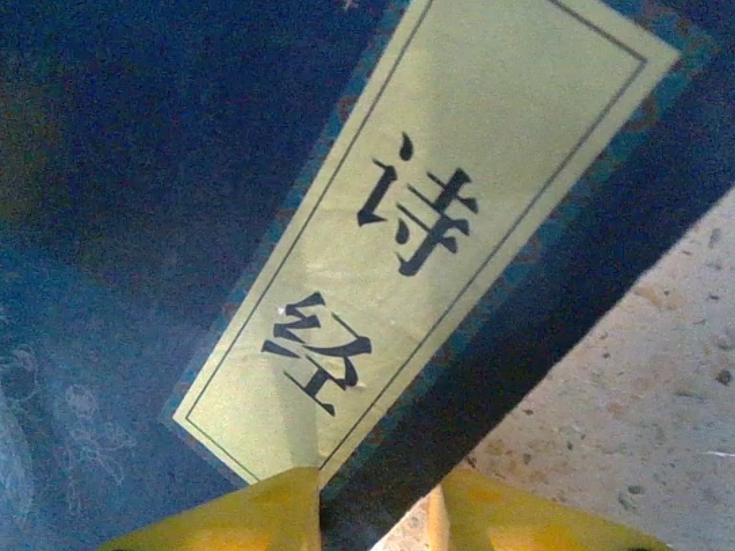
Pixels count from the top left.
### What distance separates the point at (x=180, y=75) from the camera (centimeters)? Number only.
9.3

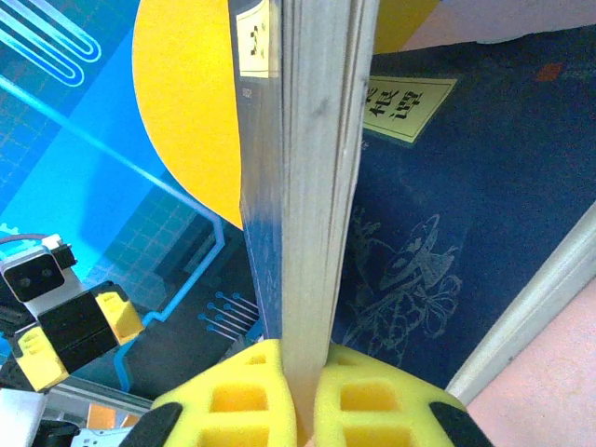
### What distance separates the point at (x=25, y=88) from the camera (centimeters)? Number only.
62.8

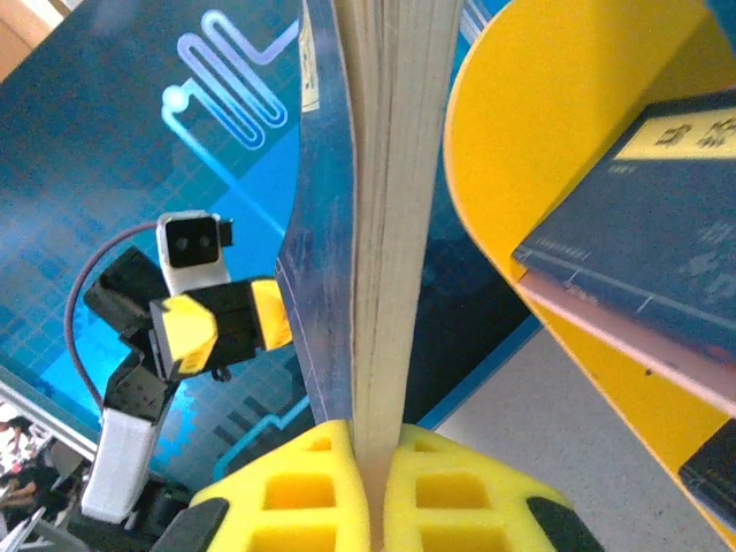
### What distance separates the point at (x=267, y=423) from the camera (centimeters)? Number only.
89.6

